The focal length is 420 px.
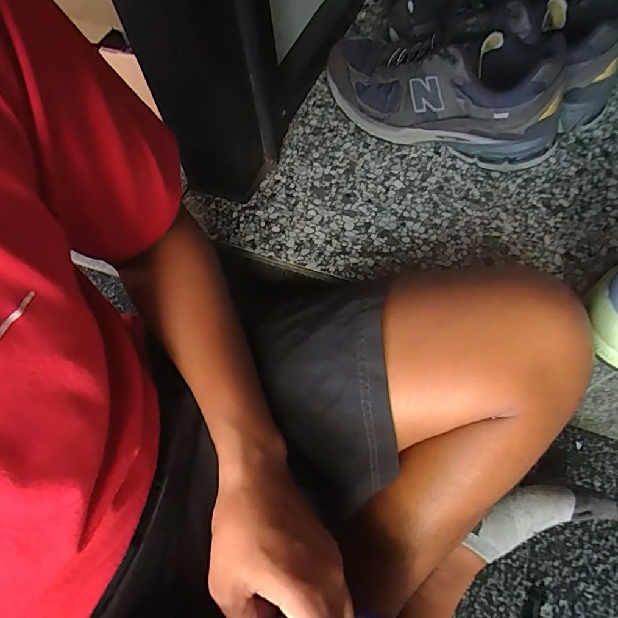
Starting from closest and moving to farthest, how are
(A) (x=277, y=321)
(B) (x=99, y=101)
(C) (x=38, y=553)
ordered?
1. (C) (x=38, y=553)
2. (B) (x=99, y=101)
3. (A) (x=277, y=321)

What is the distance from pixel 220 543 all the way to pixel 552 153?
51.8 centimetres

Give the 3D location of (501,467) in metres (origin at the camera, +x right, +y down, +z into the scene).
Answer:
(0.148, 0.122, 0.323)

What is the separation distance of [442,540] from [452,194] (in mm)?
355

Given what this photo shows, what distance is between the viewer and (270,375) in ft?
1.180

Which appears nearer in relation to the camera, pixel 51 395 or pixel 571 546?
pixel 51 395

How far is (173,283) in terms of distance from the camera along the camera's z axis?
0.355m

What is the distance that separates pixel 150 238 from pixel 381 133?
0.338m

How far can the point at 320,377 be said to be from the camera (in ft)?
1.139

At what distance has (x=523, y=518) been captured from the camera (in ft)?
1.380

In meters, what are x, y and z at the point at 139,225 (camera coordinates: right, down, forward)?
(-0.126, -0.062, 0.313)

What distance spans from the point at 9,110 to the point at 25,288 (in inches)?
3.24

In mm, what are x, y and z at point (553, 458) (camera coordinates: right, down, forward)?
(293, 179, 505)

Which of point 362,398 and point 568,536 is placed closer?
point 362,398

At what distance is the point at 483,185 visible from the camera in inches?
19.33

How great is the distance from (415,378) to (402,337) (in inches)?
1.31

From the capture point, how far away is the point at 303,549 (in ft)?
0.903

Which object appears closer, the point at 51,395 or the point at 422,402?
the point at 51,395

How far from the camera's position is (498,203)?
0.477m

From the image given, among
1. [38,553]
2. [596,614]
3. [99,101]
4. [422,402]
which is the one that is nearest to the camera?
[38,553]

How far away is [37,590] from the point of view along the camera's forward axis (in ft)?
0.732

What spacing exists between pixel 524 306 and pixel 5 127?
33.0 cm

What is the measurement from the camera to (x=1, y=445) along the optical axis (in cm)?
20.1
